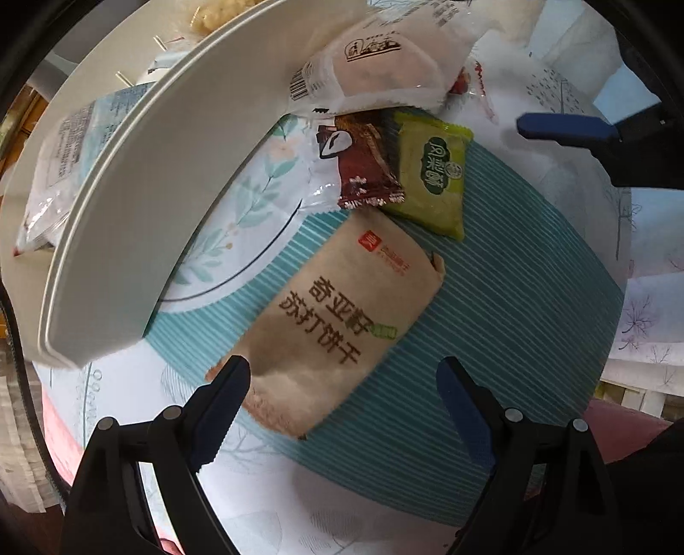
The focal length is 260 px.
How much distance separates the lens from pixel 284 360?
12.4 cm

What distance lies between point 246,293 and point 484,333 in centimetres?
13.7

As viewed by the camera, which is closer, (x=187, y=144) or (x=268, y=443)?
(x=187, y=144)

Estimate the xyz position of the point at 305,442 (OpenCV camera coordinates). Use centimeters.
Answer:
(-2.0, 8.9, 13.4)

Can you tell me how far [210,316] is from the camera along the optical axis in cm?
13.9

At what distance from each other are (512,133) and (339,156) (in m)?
0.140

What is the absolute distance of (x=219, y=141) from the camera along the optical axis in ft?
0.363

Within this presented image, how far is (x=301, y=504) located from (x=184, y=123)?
0.224 m

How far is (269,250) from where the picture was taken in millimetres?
140

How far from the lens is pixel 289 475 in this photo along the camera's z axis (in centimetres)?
13.3

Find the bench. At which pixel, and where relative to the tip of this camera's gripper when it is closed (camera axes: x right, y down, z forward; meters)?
(534, 299), offset (0.123, -0.028, 0.004)

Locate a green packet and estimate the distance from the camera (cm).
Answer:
(435,171), 12.3 cm

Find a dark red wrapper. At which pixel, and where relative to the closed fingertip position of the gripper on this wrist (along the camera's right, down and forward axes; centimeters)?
(367, 162), offset (1.4, -9.8, -1.0)

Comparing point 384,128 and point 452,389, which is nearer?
point 452,389

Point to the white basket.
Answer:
(141, 205)

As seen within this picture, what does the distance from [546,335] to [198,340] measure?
220 mm

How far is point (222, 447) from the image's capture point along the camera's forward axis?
13.5 cm

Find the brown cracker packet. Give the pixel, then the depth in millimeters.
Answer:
(342, 316), 123 millimeters

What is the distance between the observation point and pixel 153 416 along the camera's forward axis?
0.451ft

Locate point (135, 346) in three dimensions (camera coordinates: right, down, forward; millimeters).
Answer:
(-144, 40, 140)

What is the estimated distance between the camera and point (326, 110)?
0.359 feet

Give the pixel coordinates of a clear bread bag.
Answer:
[375, 73]
